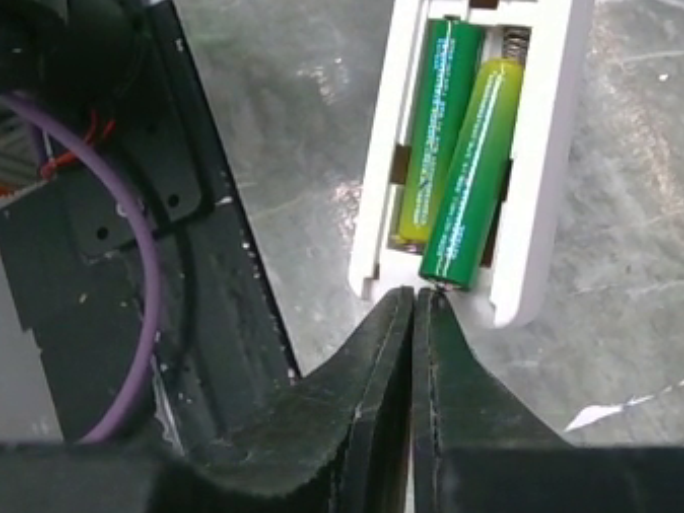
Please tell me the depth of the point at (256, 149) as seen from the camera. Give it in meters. approx. 0.398 meters
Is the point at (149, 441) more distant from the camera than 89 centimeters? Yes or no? no
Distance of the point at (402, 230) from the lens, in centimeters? approx. 14.0 centimeters
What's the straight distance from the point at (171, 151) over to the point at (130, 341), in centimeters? approx. 9.4 centimeters
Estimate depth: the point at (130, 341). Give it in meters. approx. 0.399 meters
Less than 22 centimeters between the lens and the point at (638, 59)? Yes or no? no
